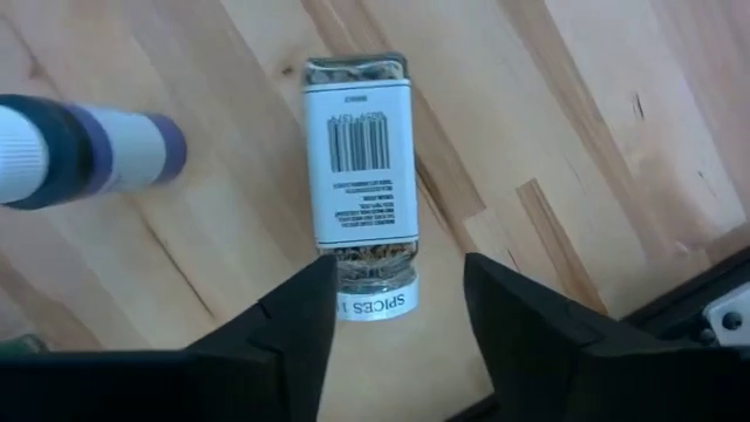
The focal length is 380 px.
Question: If the photo were cut along a vertical line running between the purple-and-white dropper bottle at pixel column 88, row 150 and the spice jar, which piece would hold the purple-and-white dropper bottle at pixel column 88, row 150, the right or left one?
Answer: left

Question: Would a robot be mistaken if it reported that the spice jar appears left of the purple-and-white dropper bottle at pixel column 88, row 150 in the camera image?
Answer: yes

